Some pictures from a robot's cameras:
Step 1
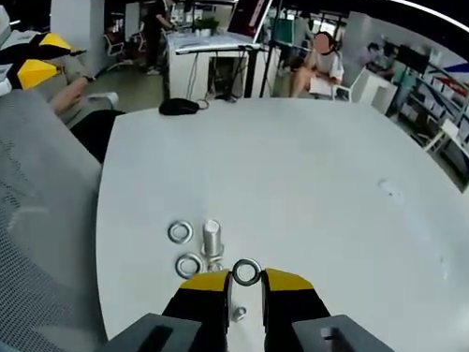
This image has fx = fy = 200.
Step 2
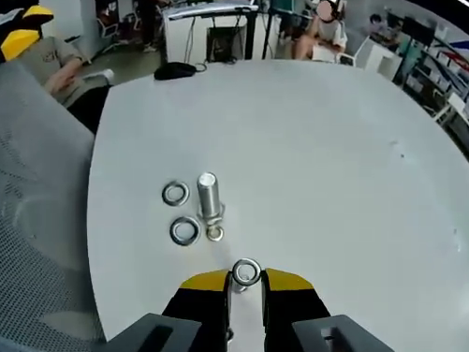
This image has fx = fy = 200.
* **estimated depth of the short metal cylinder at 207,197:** 185 millimeters
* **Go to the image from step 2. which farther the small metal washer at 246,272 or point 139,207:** point 139,207
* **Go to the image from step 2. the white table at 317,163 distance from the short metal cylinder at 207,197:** 189 millimeters
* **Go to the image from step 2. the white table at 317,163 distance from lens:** 288 millimeters
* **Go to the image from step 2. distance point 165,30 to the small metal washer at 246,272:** 2140 millimeters
